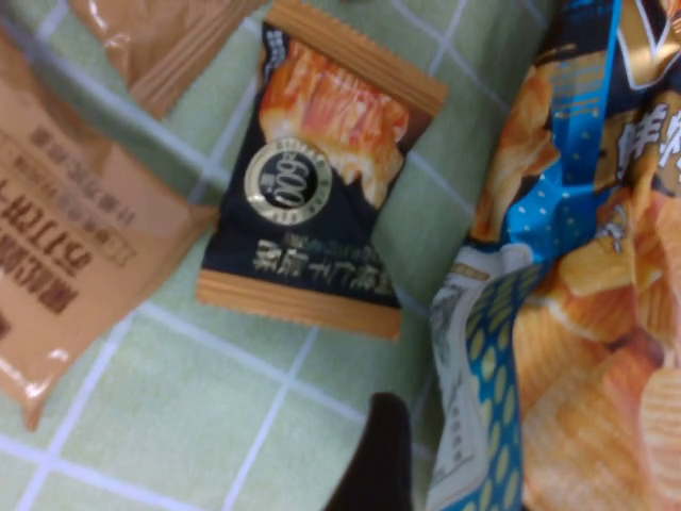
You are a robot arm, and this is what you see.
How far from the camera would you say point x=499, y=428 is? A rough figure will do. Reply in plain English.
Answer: The distance between the lens and point x=499, y=428 is 161 mm.
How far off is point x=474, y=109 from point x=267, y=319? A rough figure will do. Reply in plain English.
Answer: A straight line from point x=267, y=319 to point x=474, y=109 would be 109 mm long.
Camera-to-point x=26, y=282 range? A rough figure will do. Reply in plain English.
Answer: The camera is separated from point x=26, y=282 by 133 mm.
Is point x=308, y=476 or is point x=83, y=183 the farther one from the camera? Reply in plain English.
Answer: Looking at point x=308, y=476 and point x=83, y=183, the one further back is point x=308, y=476.
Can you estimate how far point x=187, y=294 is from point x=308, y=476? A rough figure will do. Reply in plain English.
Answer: Point x=187, y=294 lies at a distance from point x=308, y=476 of about 65 mm.
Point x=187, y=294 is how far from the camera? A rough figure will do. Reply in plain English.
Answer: Point x=187, y=294 has a depth from the camera of 170 mm.
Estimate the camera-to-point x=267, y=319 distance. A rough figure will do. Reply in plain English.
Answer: Relative to the camera, point x=267, y=319 sits at a depth of 183 mm.
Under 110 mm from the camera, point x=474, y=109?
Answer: no
